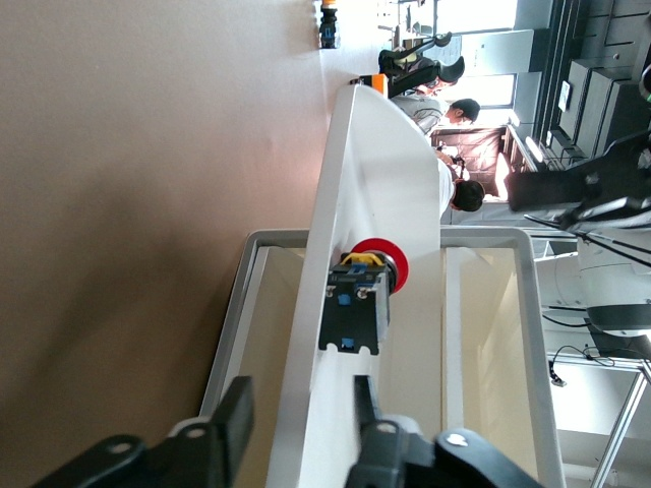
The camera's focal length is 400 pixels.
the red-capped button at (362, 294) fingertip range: 2 inches
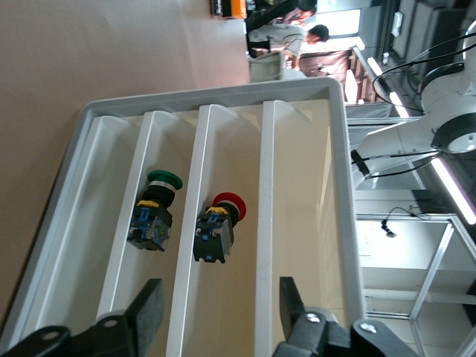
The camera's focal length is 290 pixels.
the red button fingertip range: 4 inches
